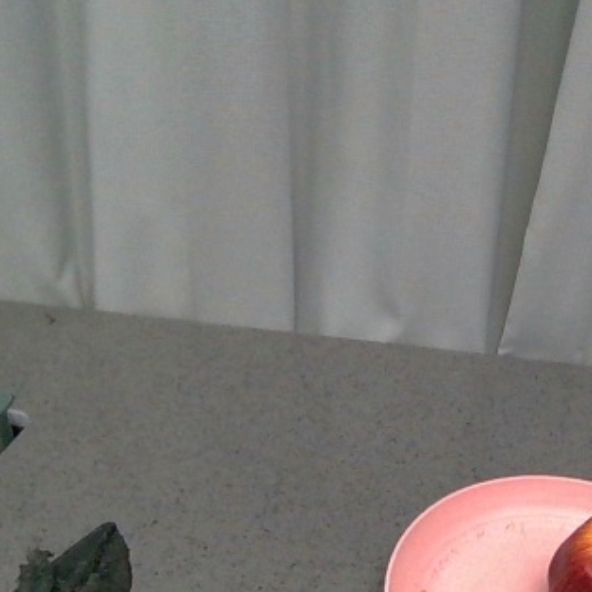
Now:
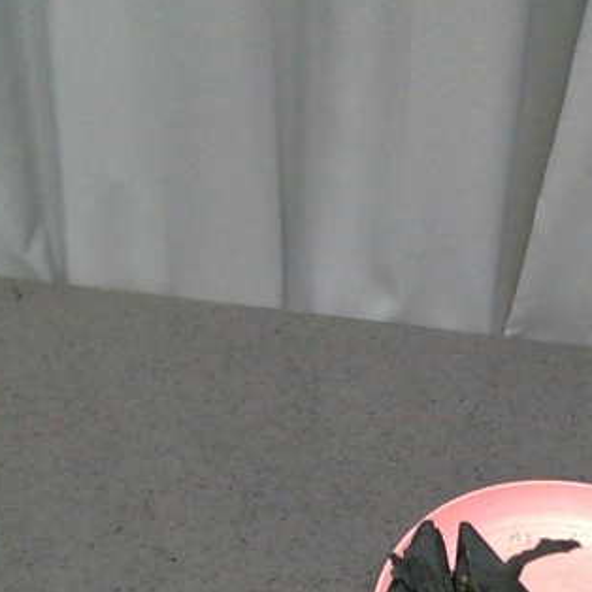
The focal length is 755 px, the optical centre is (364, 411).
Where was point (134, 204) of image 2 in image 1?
[160, 236]
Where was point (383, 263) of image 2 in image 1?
[386, 288]
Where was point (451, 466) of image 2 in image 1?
[451, 467]
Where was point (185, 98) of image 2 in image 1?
[209, 142]
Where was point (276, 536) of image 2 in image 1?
[296, 527]
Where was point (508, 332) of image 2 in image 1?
[501, 351]
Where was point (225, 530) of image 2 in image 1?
[250, 522]
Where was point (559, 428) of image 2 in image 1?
[548, 435]
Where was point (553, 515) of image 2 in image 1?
[544, 507]
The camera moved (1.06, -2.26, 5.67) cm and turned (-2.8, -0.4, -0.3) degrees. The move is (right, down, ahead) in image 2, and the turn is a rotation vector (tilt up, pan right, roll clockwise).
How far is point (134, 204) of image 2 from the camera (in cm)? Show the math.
Match in image 1: (160, 236)
Lens distortion: small
With the camera's turn undone = (160, 236) rotated by (2.8, 0.4, 0.3) degrees = (164, 196)
Disparity in x = 164 − 134 = 30 px
Pixels from centre = 164 − 364 = -200 px
Depth = (focal length × move right − pixels from centre × move ahead) ÷ disparity = (755 × 1.06 − (-200) × 5.67) ÷ 30 = (800.3 − (-1134)) ÷ 30 = 1934.3 ÷ 30 = 64.5 cm
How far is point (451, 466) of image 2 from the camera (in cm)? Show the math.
Match in image 1: (451, 467)
Lens distortion: small
With the camera's turn undone = (451, 467) rotated by (2.8, 0.4, 0.3) degrees = (456, 431)
Disparity in y = 431 − 466 = -35 px
Pixels from centre = 431 − 411 = 20 px
Depth = (focal length × move down − pixels from centre × move ahead) ÷ disparity = (755 × (-2.26) − 20 × 5.67) ÷ (-35) = (-1706.3 − 113.4) ÷ (-35) = -1819.7 ÷ (-35) = 52.0 cm
